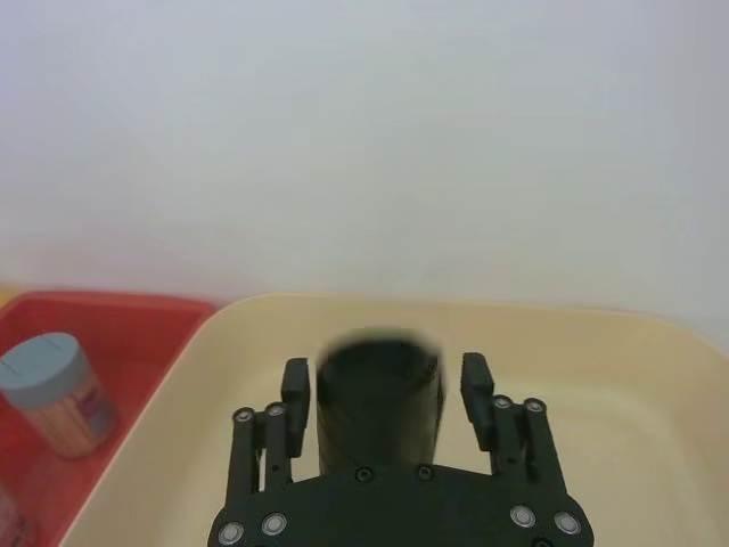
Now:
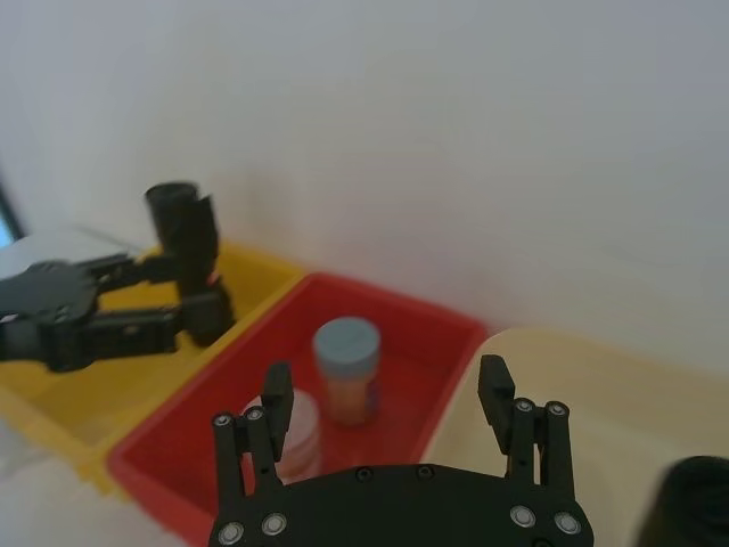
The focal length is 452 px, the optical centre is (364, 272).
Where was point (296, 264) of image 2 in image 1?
[1, 290]
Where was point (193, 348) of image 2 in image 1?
out of view
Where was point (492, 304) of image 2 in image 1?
[218, 281]
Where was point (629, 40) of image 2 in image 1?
out of view
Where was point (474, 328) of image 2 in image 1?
[202, 310]
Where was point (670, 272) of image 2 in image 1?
[351, 210]
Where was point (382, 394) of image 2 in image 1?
[125, 407]
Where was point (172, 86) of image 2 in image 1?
out of view
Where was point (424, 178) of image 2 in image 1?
[94, 161]
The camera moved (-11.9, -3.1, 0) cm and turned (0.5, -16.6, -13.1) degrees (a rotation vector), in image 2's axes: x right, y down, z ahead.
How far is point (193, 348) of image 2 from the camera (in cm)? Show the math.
Match in image 1: out of view, so can't triangulate
Estimated depth ≈ 45.6 cm
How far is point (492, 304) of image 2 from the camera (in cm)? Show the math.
Match in image 1: (218, 281)
Lens distortion: small
With the camera's turn undone = (218, 281) rotated by (-0.5, 16.6, 13.1) degrees = (354, 267)
Disparity in x = 354 - 492 = -138 px
Pixels from centre = 354 - 364 = -10 px
Depth = (focal length * move right - pixels from centre * move ahead) / disparity = (452 * (-11.9) - (-10) * 0) / (-138) = (-5378.8 - 0) / (-138) = -5378.8 / (-138) = 39.0 cm
